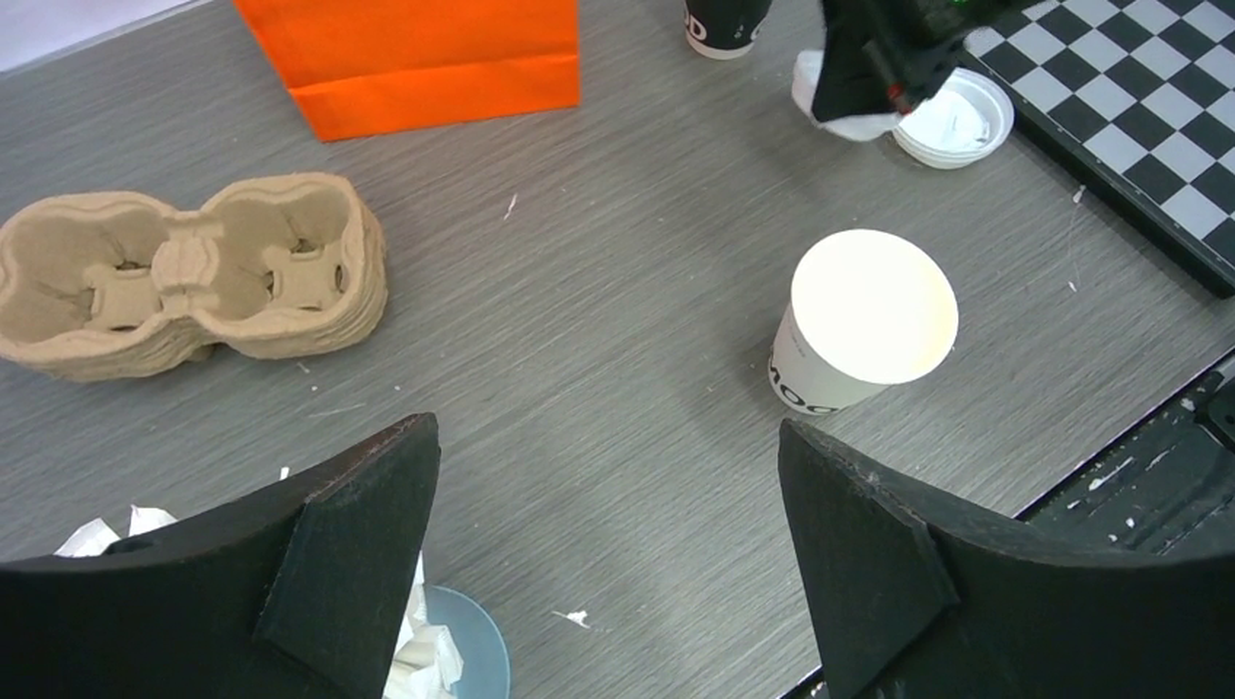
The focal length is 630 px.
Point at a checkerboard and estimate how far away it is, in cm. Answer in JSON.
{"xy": [1113, 69], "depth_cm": 51.1}
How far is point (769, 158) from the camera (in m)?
0.499
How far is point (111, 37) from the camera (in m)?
0.533
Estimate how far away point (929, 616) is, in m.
0.078
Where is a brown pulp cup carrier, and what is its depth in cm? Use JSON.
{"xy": [139, 283], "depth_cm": 39.9}
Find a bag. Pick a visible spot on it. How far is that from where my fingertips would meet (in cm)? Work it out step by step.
Where the fingertips would meet: at (606, 429), depth ≈ 14.9 cm
Bag: at (388, 64), depth ≈ 44.3 cm
Ahead = object depth − fingertip depth = 44.3 − 14.9 = 29.4 cm
Right of the fingertips ≈ -16.0 cm
Down from the fingertips ≈ -22.2 cm
Distance = √(ahead² + right² + down²) = √(29.4² + (-16.0)² + (-22.2)²) = 40.2 cm
